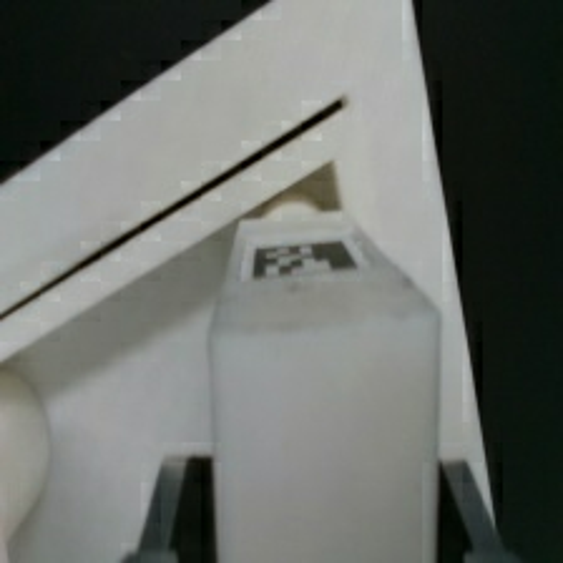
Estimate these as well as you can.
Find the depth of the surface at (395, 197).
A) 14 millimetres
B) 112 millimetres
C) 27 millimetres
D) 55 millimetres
B
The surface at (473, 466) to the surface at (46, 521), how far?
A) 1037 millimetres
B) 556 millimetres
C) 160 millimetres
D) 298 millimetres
C
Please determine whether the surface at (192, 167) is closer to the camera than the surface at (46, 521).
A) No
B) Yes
B
